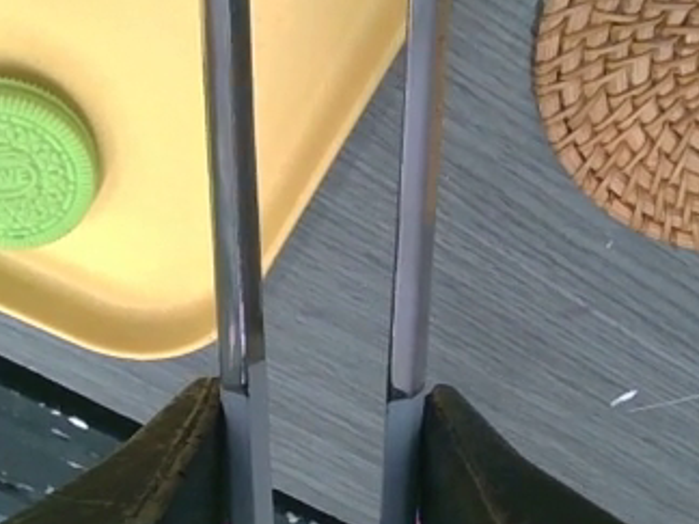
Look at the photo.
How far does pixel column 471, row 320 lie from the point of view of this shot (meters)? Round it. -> Its depth is about 0.26 m.
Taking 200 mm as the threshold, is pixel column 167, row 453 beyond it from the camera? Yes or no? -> No
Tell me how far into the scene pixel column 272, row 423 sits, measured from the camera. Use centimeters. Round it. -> Looks like 29 cm.
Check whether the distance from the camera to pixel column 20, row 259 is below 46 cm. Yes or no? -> Yes
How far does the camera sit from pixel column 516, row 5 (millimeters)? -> Approximately 207 mm.
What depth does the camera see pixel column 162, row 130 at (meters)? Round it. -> About 0.23 m.
